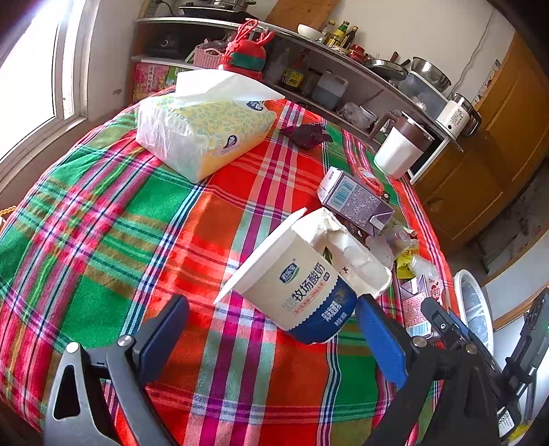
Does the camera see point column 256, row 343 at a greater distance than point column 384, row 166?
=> no
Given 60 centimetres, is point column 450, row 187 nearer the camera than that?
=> no
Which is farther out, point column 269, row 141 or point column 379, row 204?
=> point column 269, row 141
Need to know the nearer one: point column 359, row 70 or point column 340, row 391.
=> point column 340, row 391
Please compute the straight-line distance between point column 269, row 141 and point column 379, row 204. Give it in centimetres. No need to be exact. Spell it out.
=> seventeen centimetres
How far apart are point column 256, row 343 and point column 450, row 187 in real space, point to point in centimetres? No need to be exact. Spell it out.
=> one hundred forty-nine centimetres
